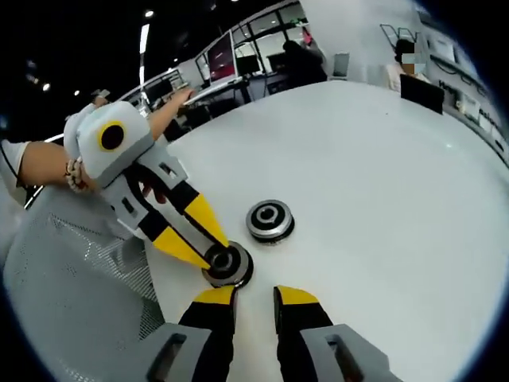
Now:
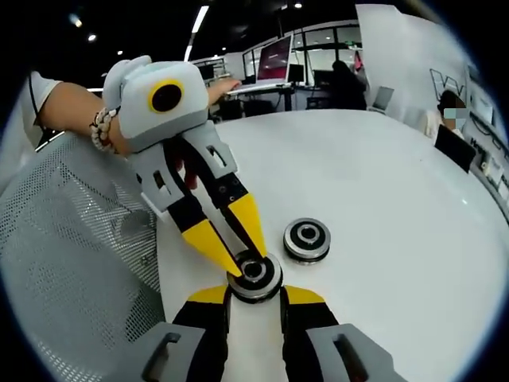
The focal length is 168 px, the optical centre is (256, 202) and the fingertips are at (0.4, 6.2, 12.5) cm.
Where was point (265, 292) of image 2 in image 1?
[238, 278]
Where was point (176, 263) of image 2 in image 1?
[165, 272]
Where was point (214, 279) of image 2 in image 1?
[196, 278]
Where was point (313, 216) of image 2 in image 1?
[271, 197]
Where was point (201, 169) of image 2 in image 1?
[159, 185]
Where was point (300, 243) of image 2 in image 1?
[261, 226]
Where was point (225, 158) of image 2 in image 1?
[176, 170]
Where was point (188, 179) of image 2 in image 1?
[158, 196]
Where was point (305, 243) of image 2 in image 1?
[266, 223]
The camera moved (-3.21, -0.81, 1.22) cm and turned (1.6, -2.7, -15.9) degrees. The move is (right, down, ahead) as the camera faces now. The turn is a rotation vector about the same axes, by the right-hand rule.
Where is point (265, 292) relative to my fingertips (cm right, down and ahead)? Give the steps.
Match in image 1: (238, 278)
Lens distortion: too large to triangulate
Estimated depth ≈ 10.9 cm
Right of the camera ≈ 0.7 cm
Down from the camera ≈ 6.4 cm
Offset = (right, down, depth) - fingertips = (0.7, 6.4, 10.9) - (0.4, 6.2, 12.5) = (0.3, 0.2, -1.6) cm
Between the fingers? yes
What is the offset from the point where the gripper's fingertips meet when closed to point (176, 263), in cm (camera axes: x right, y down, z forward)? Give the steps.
Match in image 1: (165, 272)
Lens distortion: too large to triangulate
Estimated depth ≈ 14.6 cm
Right of the camera ≈ -7.9 cm
Down from the camera ≈ 6.1 cm
Offset = (right, down, depth) - fingertips = (-7.9, 6.1, 14.6) - (0.4, 6.2, 12.5) = (-8.3, -0.1, 2.1) cm
Between the fingers? no
